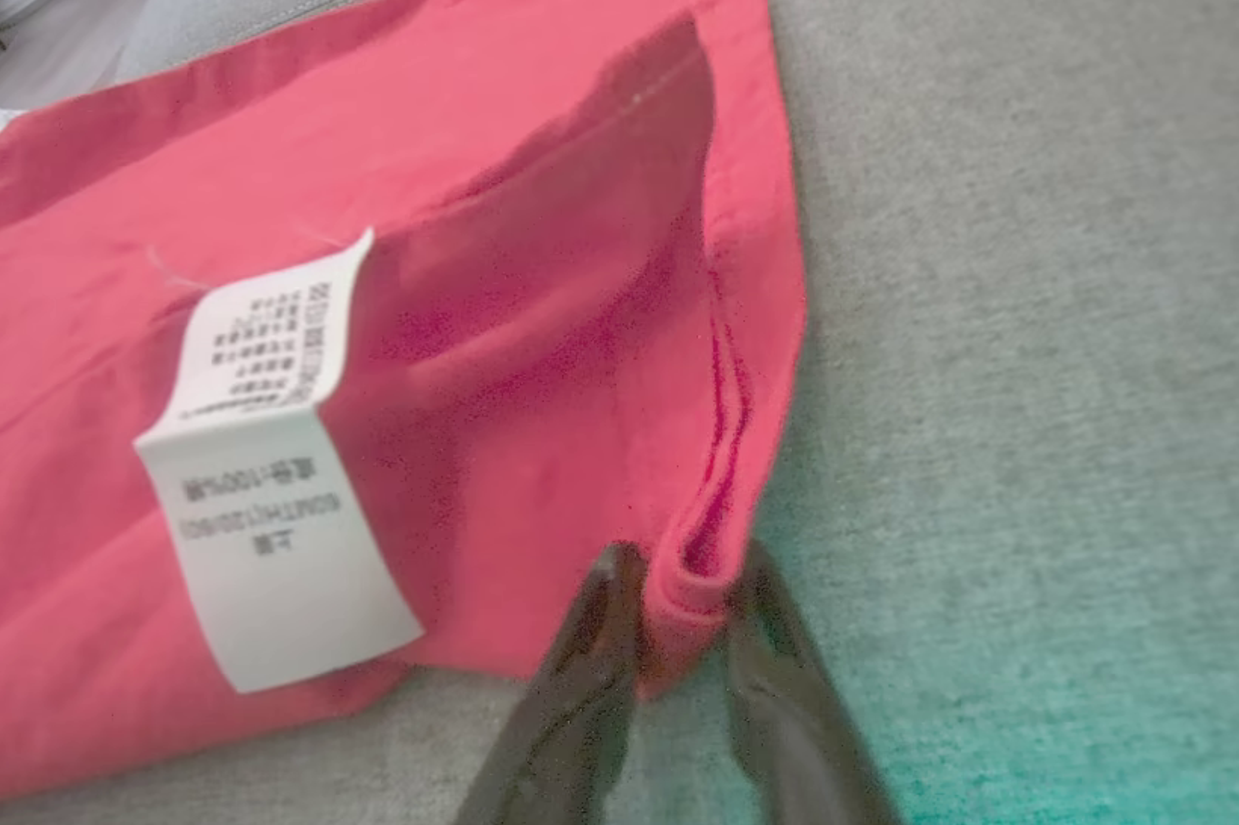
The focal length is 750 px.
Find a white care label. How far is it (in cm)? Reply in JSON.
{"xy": [290, 590], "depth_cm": 9.3}
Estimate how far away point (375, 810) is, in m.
0.10
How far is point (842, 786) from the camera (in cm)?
6.4
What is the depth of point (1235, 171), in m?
0.11
